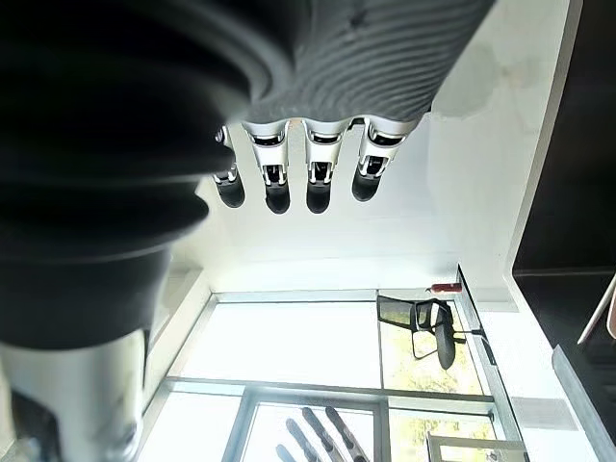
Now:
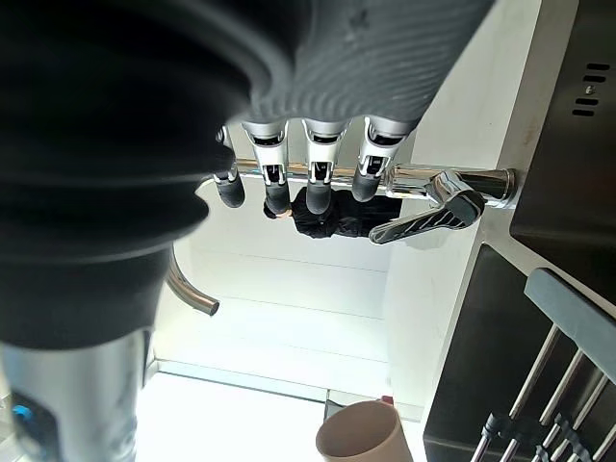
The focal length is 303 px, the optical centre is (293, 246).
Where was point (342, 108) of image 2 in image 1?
on the gripper
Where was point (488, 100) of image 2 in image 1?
out of view
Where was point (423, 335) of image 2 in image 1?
[490, 179]
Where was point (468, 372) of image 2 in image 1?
[563, 195]
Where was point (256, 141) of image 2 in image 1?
on the gripper
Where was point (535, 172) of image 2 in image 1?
out of view
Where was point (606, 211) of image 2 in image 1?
out of view
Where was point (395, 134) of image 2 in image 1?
on the gripper
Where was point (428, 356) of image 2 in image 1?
[501, 199]
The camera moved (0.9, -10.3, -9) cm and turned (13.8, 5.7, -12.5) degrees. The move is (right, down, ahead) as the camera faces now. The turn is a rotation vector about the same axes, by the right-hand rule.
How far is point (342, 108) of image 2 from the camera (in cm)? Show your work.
In image 1: it moves with the camera, so can't triangulate
Depth ≈ 9.0 cm
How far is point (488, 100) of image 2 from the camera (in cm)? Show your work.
In image 1: out of view, so can't triangulate
Depth ≈ 50.8 cm
